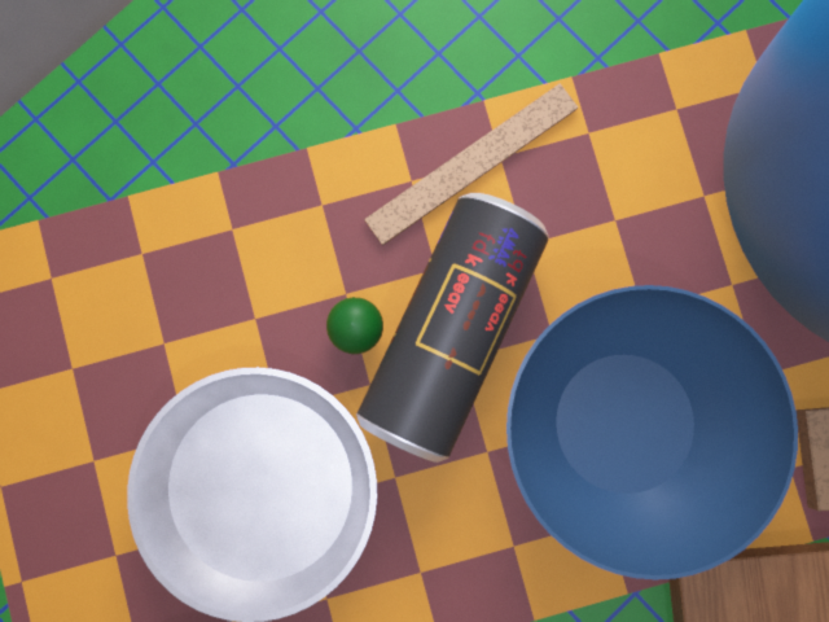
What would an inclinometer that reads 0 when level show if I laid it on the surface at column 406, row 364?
roughly 31°
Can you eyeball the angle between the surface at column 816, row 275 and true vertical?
roughly 5°
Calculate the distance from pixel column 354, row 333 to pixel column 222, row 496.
roughly 12 cm
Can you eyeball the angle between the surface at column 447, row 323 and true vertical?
roughly 82°
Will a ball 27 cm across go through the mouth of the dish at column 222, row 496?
no
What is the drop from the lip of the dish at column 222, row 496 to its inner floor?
roughly 2 cm
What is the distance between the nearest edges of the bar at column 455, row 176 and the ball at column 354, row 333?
roughly 3 cm
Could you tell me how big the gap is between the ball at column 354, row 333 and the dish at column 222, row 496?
roughly 2 cm
